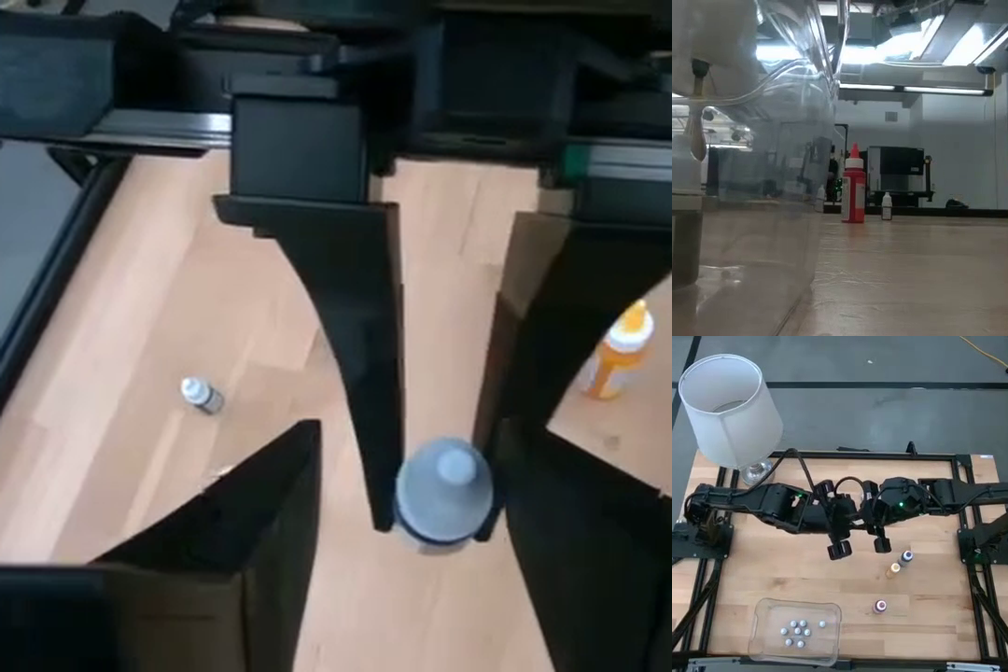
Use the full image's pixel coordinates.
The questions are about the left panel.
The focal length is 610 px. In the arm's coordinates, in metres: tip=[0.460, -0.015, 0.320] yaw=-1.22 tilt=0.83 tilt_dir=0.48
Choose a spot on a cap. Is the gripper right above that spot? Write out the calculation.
Cap: pixel (441, 490)
Where the gripper would land: (418, 447)
Gap right in the image ≈ 0.004 m
Gap up in the image ≈ -0.008 m
Image right, in the arm's axes = (cos(yaw), sin(yaw)) = (cos(-1.22), sin(-1.22)) = (0.344, -0.939)
Image up, in the arm's axes = (-sin(yaw), cos(yaw)) = (0.939, 0.344)
Move = gap right * image right + gap up * image up = 0.004 * (0.344, -0.939) + (-0.008) * (0.939, 0.344) = (-0.006, -0.007) m
Target = tip + move = (0.460, -0.015) + (-0.006, -0.007) = (0.454, -0.022) m
Distance to move = sqrt((-0.006)^2 + (-0.007)^2) = 0.009 m
Lined up (within 0.02 m)? 0.009 < 0.02, so yes
